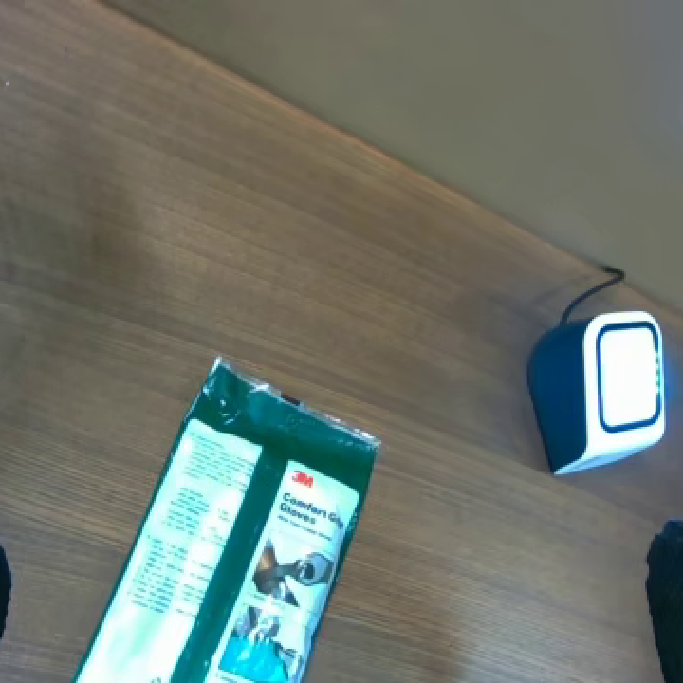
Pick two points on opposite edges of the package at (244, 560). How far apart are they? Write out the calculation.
Actual size ≈ 12.8 cm
Edges: (144, 518), (328, 595)
Size in the image = √((328 - 144)² + (595 - 518)²) = 199 px
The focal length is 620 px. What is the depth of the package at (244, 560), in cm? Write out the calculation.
Distance from the camera = focal length · actual size / size in the image = 620 · 12.8 / 199 = 39.9 cm
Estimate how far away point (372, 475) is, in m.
0.454
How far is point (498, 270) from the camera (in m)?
0.571
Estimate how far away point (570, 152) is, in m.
0.512
